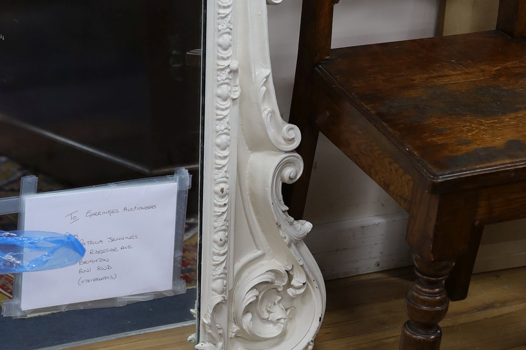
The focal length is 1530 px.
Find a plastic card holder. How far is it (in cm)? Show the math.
Position in the image: (109, 240)
Edge pixels: (15, 276), (185, 216)
Size in the image = sqrt((185 - 15)^2 + (276 - 216)^2) = 180 px
Real size ≈ 28.0 cm
Depth = focal length * real size / size in the image = 1530 * 28.0 / 180 = 238.0 cm
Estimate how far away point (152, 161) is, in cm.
243.4
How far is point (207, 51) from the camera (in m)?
2.34
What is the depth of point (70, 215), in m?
2.34
